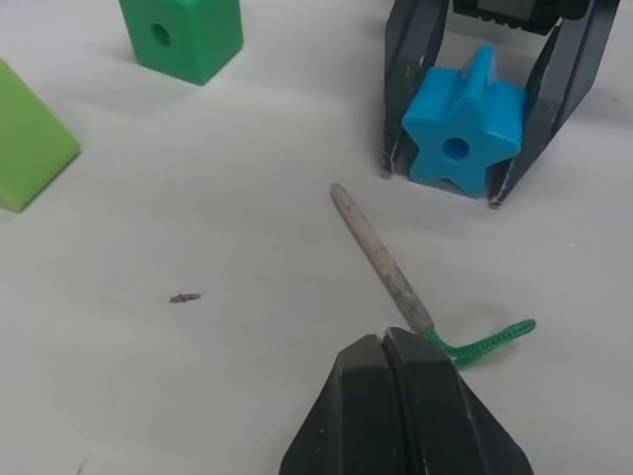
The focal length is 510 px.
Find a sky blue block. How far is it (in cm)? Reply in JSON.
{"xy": [462, 120], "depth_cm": 13.4}
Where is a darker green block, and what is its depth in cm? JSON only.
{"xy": [185, 36], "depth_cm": 16.4}
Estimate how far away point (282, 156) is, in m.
0.163
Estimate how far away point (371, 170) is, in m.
0.160
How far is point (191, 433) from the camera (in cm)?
11.2
